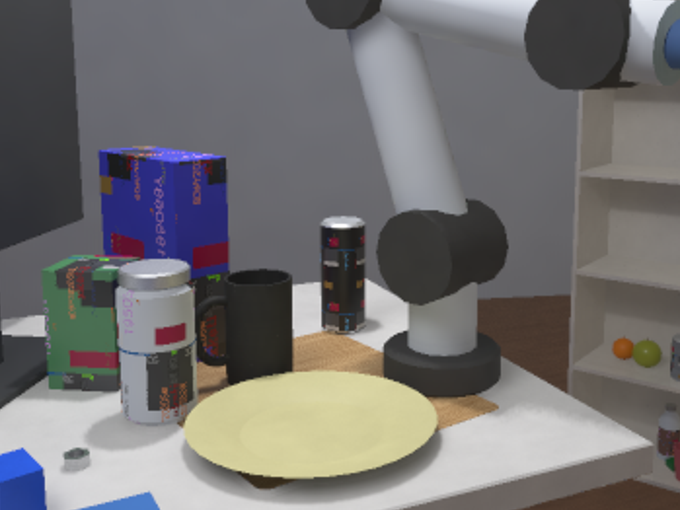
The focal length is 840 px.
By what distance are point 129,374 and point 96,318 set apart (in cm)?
10.1

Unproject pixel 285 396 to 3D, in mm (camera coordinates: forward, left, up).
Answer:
(814, 50, -133)

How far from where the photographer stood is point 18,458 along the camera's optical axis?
637mm

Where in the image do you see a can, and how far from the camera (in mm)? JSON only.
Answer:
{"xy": [343, 275], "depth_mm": 990}

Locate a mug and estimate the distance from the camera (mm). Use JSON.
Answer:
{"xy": [252, 326], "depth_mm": 836}

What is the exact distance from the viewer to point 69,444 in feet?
2.445

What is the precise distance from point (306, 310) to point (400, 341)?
0.257 meters

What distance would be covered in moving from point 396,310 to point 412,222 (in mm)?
319

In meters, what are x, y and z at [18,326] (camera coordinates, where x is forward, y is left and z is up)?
(1.068, 0.390, -0.085)

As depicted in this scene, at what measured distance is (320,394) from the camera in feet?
2.684

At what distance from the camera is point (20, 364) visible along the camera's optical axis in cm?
90.7

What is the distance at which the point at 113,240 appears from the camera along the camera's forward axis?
0.981 metres

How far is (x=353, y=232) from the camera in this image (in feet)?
3.220

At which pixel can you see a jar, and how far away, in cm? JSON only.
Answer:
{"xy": [156, 341], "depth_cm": 75.2}

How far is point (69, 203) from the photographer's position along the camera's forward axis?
1.083 m

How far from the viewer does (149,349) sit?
2.471ft
